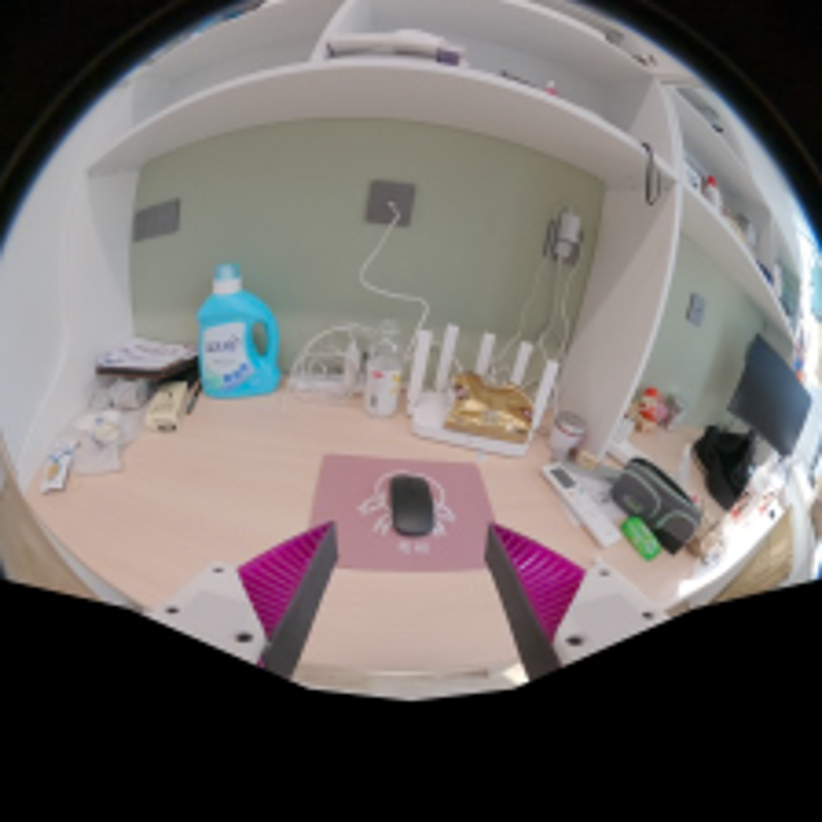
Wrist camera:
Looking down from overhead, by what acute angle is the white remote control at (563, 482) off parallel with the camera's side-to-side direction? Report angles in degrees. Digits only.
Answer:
72
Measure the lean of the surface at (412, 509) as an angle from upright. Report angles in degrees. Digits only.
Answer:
86
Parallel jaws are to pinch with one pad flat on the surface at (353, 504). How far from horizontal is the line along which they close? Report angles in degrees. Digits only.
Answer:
89
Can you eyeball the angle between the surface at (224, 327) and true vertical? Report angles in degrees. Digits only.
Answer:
4
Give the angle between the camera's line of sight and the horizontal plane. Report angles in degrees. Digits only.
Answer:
32
